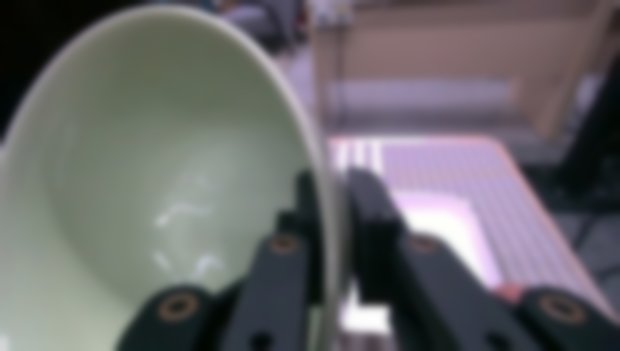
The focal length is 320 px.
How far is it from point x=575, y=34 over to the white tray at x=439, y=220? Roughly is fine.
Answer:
1.5 m
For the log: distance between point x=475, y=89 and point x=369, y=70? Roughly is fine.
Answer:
1.0 m
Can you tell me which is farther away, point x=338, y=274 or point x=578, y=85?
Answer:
Point x=578, y=85
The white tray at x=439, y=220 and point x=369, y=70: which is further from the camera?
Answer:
Point x=369, y=70
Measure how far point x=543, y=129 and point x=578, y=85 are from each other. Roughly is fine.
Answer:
0.3 m
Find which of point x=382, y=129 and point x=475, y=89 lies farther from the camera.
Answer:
Point x=475, y=89
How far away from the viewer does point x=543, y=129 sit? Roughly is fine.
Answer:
1.6 m
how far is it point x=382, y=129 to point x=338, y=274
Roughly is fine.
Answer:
1.8 m
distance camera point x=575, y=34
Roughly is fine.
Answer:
1.3 m
